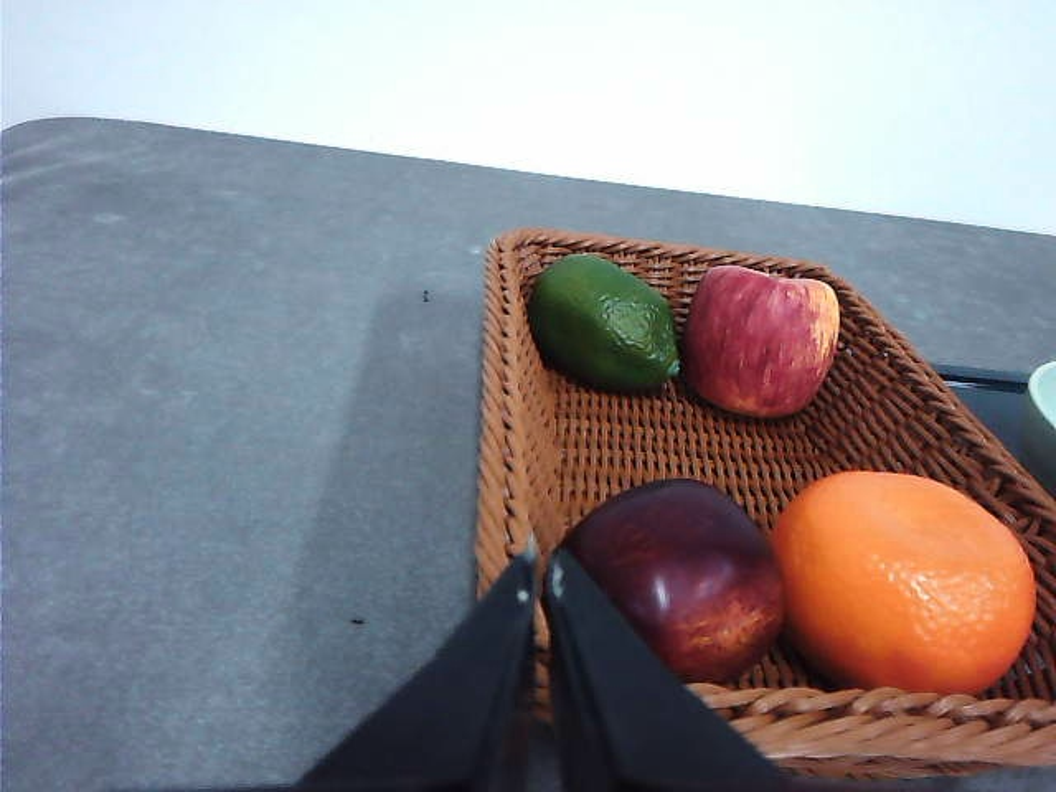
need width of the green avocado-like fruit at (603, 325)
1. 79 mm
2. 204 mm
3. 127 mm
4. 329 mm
1
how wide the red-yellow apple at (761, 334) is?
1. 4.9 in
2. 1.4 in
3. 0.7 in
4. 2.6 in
4
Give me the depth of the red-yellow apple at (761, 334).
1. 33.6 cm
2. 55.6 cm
1
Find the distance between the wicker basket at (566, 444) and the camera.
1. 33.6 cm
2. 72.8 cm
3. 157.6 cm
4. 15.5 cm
1
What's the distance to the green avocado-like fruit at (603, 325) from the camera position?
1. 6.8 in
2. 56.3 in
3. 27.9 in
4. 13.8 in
4
